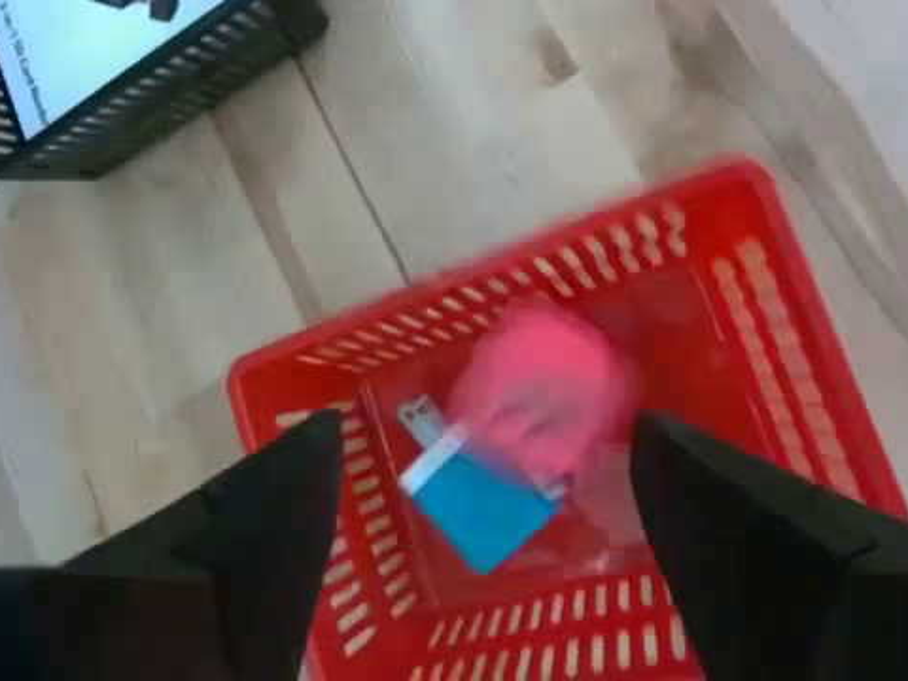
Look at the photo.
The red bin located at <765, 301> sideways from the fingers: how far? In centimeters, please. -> 7.1 cm right
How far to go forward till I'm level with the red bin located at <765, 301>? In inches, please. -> 2.0 in
